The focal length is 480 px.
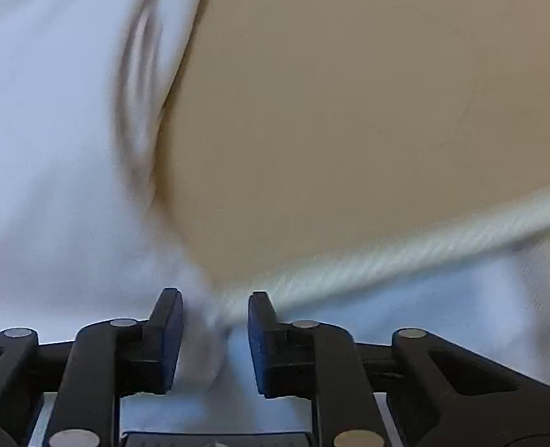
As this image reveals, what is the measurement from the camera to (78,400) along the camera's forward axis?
6.9cm

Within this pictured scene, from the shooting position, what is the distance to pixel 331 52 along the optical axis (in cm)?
19.7

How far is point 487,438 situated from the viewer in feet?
0.205

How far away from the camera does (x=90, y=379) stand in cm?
7.6

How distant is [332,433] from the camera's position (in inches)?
2.60

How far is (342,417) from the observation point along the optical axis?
0.070 meters

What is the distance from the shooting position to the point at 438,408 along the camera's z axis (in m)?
0.071
